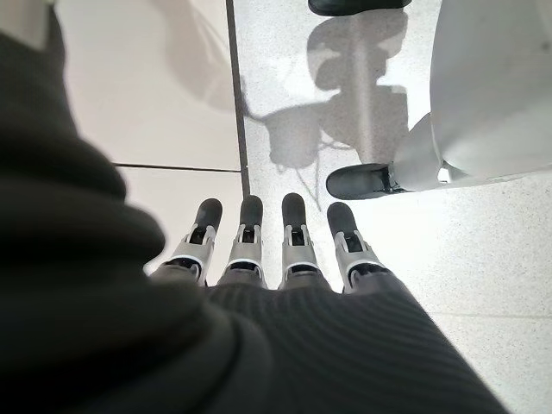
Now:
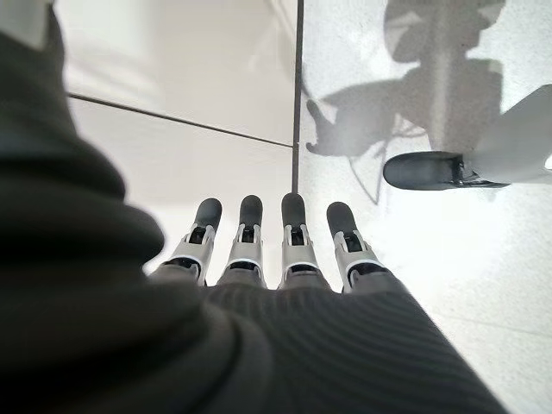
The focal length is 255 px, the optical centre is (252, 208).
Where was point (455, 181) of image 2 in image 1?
[387, 189]
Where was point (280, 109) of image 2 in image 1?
[224, 137]
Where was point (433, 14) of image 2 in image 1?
[349, 45]
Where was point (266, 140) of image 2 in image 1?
[215, 169]
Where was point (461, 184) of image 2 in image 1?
[391, 191]
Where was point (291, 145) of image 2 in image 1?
[239, 170]
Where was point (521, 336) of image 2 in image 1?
[464, 319]
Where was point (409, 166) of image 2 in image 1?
[347, 178]
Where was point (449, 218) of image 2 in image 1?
[387, 222]
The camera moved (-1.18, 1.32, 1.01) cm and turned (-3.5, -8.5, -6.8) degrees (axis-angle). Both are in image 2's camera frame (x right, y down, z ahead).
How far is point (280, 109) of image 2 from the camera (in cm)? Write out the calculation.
Same point in image 1: (224, 137)
Lens distortion: small
Corrected for the turn = (224, 137) rotated by (3.5, 8.5, 6.8) degrees = (271, 120)
Parallax in y = 120 - 109 = 11 px
Pixels from centre = 120 - 208 = -88 px
Depth = (focal length · move down - pixels from centre · move ahead) / parallax = (255 · 1.32 - (-88) · 1.01) / 11 = (336.6 - (-88.88)) / 11 = 425.48 / 11 = 38.7 cm
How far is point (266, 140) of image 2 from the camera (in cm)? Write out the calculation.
Same point in image 1: (215, 169)
Lens distortion: small
Corrected for the turn = (215, 169) rotated by (3.5, 8.5, 6.8) degrees = (259, 151)
Parallax in y = 151 - 140 = 11 px
Pixels from centre = 151 - 208 = -57 px
Depth = (focal length · move down - pixels from centre · move ahead) / parallax = (255 · 1.32 - (-57) · 1.01) / 11 = (336.6 - (-57.57)) / 11 = 394.17 / 11 = 35.8 cm
